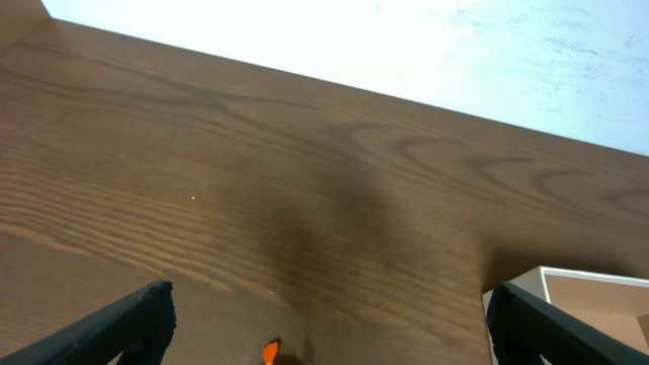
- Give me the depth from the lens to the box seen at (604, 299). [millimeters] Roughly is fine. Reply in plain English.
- From the lens, the box is about 331 mm away.
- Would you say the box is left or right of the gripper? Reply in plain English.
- With the gripper as reference, the box sits to the right.
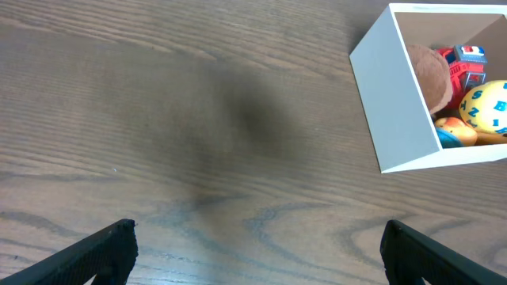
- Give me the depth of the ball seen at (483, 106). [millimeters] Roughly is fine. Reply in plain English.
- From the lens, the ball seen at (483, 106) is about 294 mm away.
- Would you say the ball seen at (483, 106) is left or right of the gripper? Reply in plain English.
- With the gripper as reference, the ball seen at (483, 106) sits to the right.
